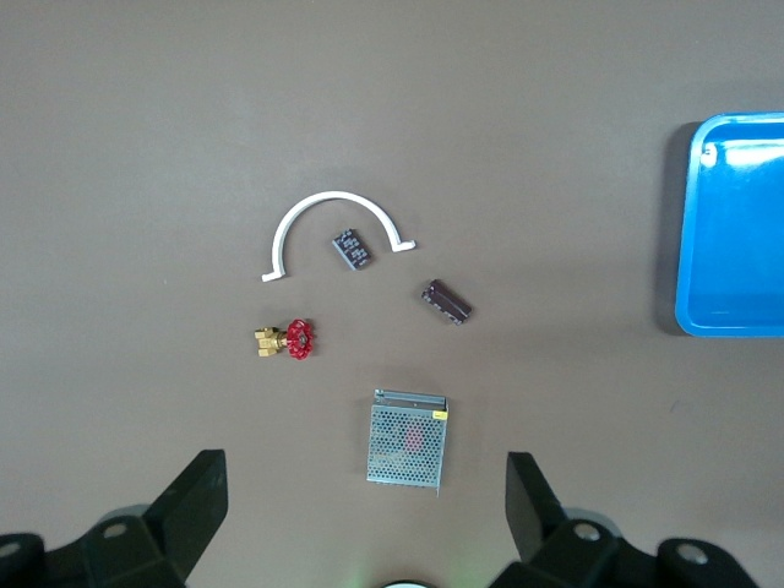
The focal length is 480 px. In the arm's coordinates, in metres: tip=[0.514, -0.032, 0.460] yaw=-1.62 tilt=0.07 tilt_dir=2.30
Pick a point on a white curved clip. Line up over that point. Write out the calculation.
White curved clip: at (398, 245)
Spot straight below the gripper: (406, 297)
Gap right in the image ≈ -0.007 m
Gap up in the image ≈ 0.069 m
Image right, in the arm's axes = (cos(yaw), sin(yaw)) = (cos(-1.62), sin(-1.62)) = (-0.049, -0.999)
Image up, in the arm's axes = (-sin(yaw), cos(yaw)) = (0.999, -0.049)
Move = gap right · image right + gap up · image up = -0.007 · (-0.049, -0.999) + 0.069 · (0.999, -0.049) = (0.069, 0.004) m
Goal = tip + move = (0.514, -0.032) + (0.069, 0.004) = (0.583, -0.028) m
Length of the move = √(0.069² + 0.004²) = 0.069 m
Lined up already (within 0.02 m)? 0.069 ≥ 0.02, so no
